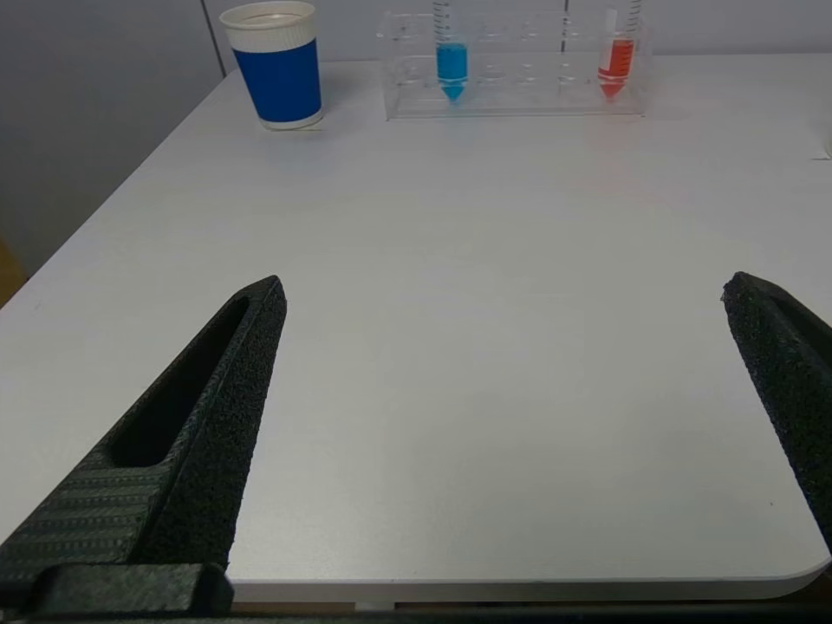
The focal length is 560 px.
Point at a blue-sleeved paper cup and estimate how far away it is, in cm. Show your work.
Position in the image: (270, 27)
Edges: (240, 68), (317, 62)
Size in pixels = √((317 − 240)² + (68 − 62)²) = 77 px
Real size ≈ 6.3 cm
Depth = focal length × real size / size in pixels = 560 × 6.3 / 77 = 45.8 cm
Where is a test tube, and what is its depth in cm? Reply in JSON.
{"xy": [451, 55], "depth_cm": 50.3}
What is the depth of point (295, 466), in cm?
24.2
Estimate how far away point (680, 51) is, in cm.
65.8
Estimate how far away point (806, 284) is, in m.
0.325
